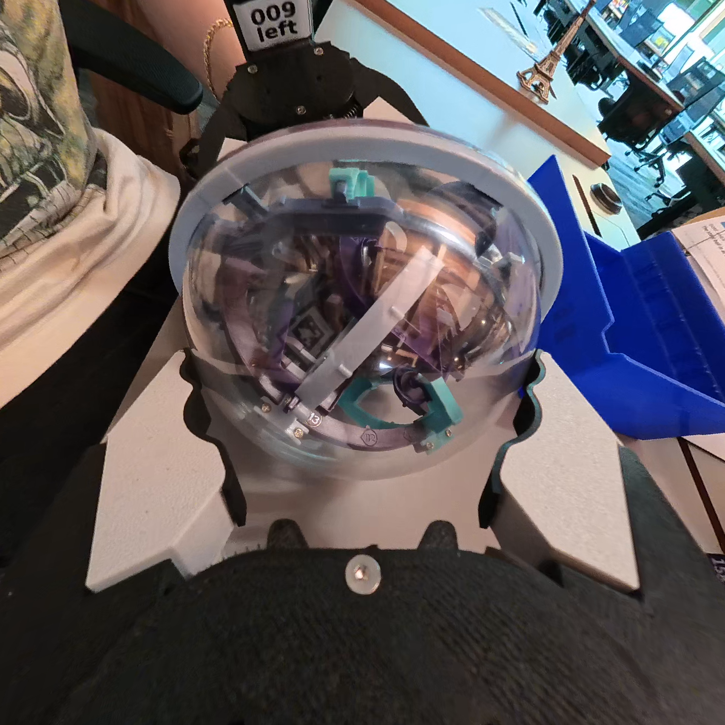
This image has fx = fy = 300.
[INFO] the small tower model seen at (x=537, y=74) camera range: 729 mm.
[INFO] depth at the spot at pixel (x=238, y=207): 96 mm.
[INFO] the white desk seen at (x=471, y=98) z-depth: 633 mm.
